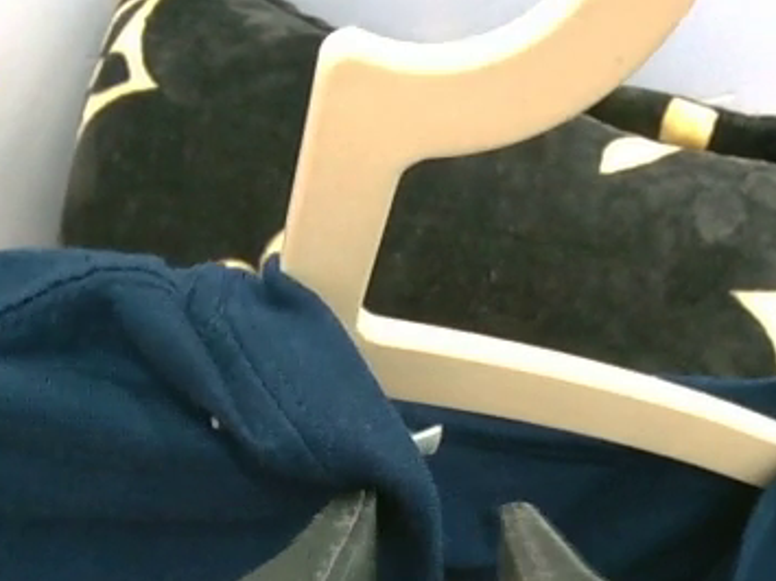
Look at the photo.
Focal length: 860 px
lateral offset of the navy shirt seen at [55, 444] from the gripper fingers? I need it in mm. left 60
